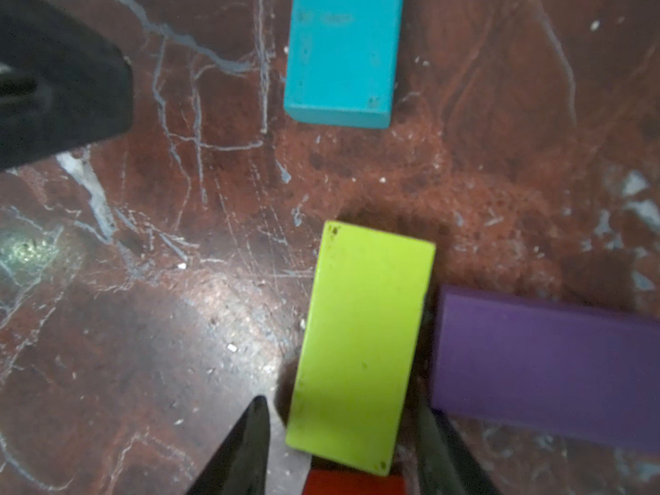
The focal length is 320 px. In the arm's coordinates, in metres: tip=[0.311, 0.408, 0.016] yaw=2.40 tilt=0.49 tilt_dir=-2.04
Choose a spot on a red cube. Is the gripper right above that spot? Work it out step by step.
Red cube: at (353, 489)
Spot straight below the gripper: (341, 409)
Gap right in the picture ≈ 0.004 m
Gap up in the picture ≈ -0.019 m
Picture right, in the arm's axes = (cos(yaw), sin(yaw)) = (cos(2.40), sin(2.40)) = (-0.737, 0.675)
Picture up, in the arm's axes = (-sin(yaw), cos(yaw)) = (-0.675, -0.737)
Move = gap right × picture right + gap up × picture up = 0.004 × (-0.737, 0.675) + (-0.019) × (-0.675, -0.737) = (0.010, 0.017) m
Goal = tip + move = (0.311, 0.408) + (0.010, 0.017) = (0.321, 0.425) m
Length of the move = √(0.010² + 0.017²) = 0.01972 m
Lined up (within 0.02 m)? 0.01972 < 0.02, so yes
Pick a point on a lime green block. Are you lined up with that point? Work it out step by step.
Lime green block: at (362, 335)
Spot straight below the gripper: (341, 409)
Gap right in the picture ≈ 0.007 m
Gap up in the picture ≈ 0.024 m
Picture right, in the arm's axes = (cos(yaw), sin(yaw)) = (cos(2.40), sin(2.40)) = (-0.737, 0.675)
Picture up, in the arm's axes = (-sin(yaw), cos(yaw)) = (-0.675, -0.737)
Move = gap right × picture right + gap up × picture up = 0.007 × (-0.737, 0.675) + 0.024 × (-0.675, -0.737) = (-0.021, -0.013) m
Goal = tip + move = (0.311, 0.408) + (-0.021, -0.013) = (0.290, 0.395) m
Length of the move = √((-0.021)² + (-0.013)²) = 0.025 m
Lined up (within 0.02 m)? 0.025 ≥ 0.02, so no
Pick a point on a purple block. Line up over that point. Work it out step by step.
Purple block: at (567, 369)
Spot straight below the gripper: (341, 409)
Gap right in the picture ≈ 0.057 m
Gap up in the picture ≈ 0.019 m
Picture right, in the arm's axes = (cos(yaw), sin(yaw)) = (cos(2.40), sin(2.40)) = (-0.737, 0.675)
Picture up, in the arm's axes = (-sin(yaw), cos(yaw)) = (-0.675, -0.737)
Move = gap right × picture right + gap up × picture up = 0.057 × (-0.737, 0.675) + 0.019 × (-0.675, -0.737) = (-0.055, 0.024) m
Goal = tip + move = (0.311, 0.408) + (-0.055, 0.024) = (0.256, 0.432) m
Length of the move = √((-0.055)² + 0.024²) = 0.060 m
Lined up to begin with (within 0.02 m)? 0.060 ≥ 0.02, so no
